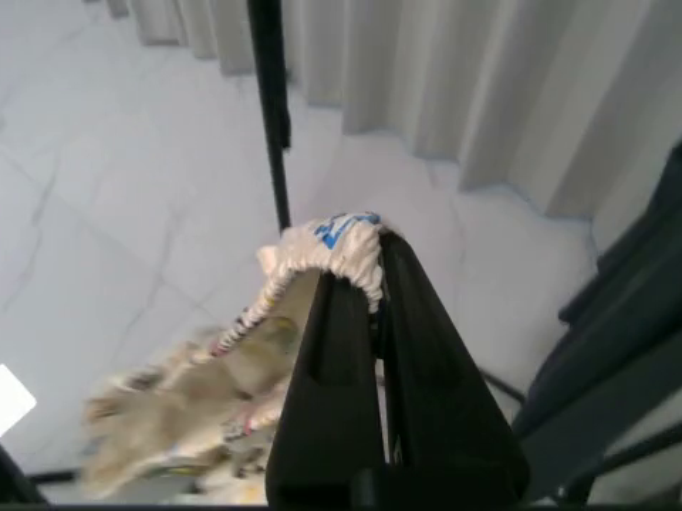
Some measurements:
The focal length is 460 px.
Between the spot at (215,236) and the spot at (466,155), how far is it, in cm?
I'd say 73 cm.
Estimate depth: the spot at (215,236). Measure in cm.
Maybe 122 cm.
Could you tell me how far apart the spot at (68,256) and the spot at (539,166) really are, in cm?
Estimated: 126 cm.
